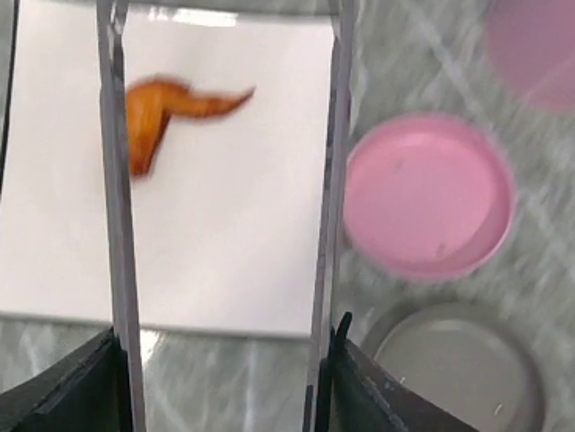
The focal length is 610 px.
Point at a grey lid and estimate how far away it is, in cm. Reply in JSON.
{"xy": [451, 353], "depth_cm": 41.0}
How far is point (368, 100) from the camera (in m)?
0.426
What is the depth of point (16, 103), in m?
0.394
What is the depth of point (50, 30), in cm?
39.7
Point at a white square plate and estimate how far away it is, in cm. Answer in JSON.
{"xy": [226, 205], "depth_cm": 40.4}
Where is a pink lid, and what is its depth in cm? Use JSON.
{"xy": [430, 189], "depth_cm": 41.6}
